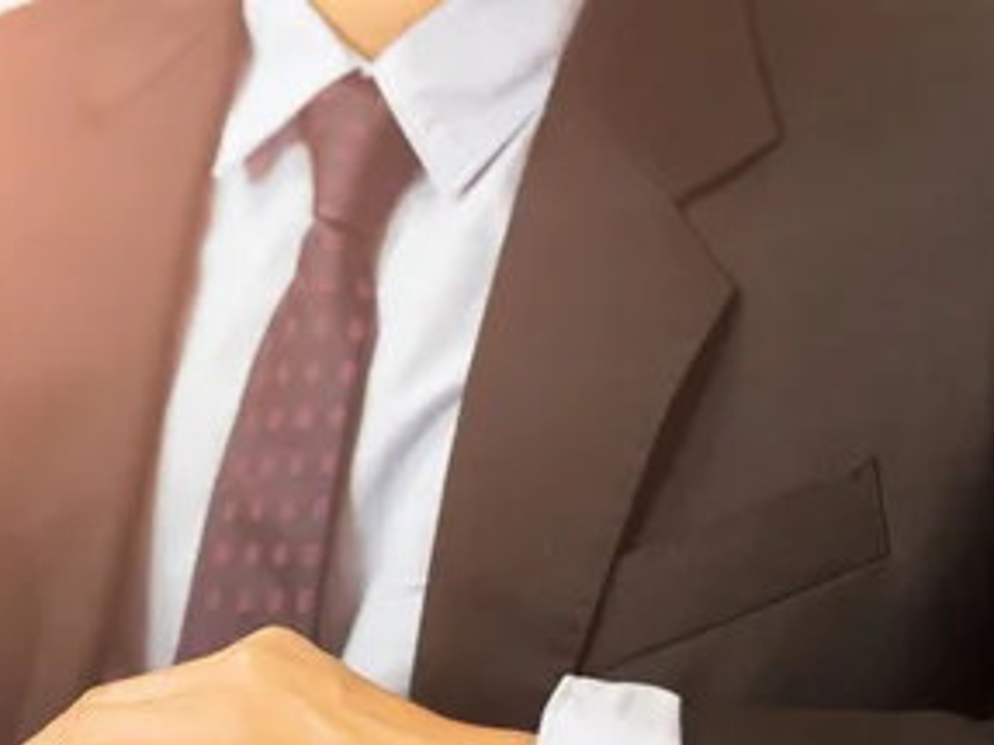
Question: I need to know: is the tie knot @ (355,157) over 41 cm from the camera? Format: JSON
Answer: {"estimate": true}

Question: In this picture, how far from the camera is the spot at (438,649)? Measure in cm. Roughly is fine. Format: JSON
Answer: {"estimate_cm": 89}

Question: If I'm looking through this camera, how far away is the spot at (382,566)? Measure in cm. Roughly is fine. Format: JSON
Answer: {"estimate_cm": 95}

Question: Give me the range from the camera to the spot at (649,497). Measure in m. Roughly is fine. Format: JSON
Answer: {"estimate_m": 0.88}

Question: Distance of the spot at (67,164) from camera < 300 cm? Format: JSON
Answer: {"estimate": true}

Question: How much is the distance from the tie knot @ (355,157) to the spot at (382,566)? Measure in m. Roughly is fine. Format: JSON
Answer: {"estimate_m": 0.12}

